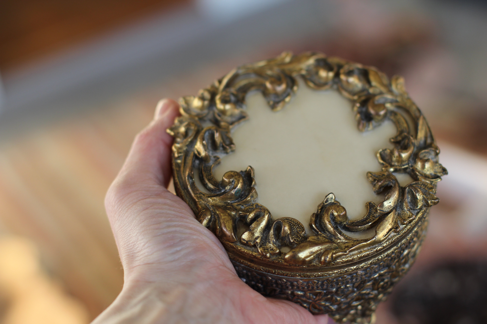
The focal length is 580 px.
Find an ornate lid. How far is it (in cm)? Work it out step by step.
Pixel: (329, 215)
Endpoints: (173, 157), (446, 173)
Size in pixels = sqrt((446 - 173)^2 + (173 - 157)^2) = 273 px
Real size: about 13.0 cm
Distance = focal length * real size / size in pixels = 580 * 13.0 / 273 = 27.6 cm
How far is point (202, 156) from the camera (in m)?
0.282
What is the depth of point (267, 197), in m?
0.271
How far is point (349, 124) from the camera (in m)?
0.296
